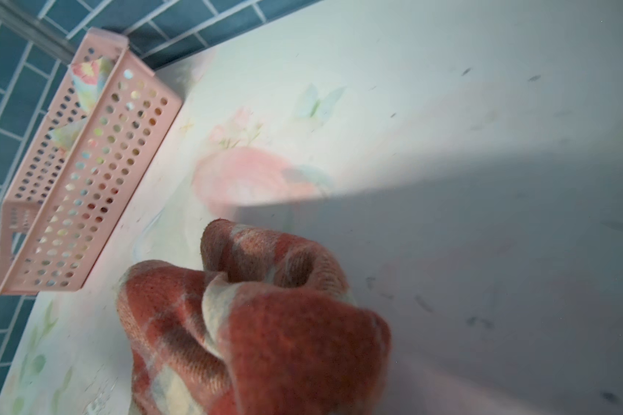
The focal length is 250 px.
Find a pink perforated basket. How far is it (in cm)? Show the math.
Pixel: (70, 191)
Edges: (18, 294), (138, 59)
Span in pixels = √((138 − 18)² + (294 − 59)²) = 264 px
Physical span ≈ 31.8 cm
Distance from the camera = focal length × physical span ÷ span in pixels = 250 × 31.8 ÷ 264 = 30.1 cm
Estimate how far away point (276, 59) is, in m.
0.263
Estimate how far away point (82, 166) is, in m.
0.303
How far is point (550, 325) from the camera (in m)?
0.111
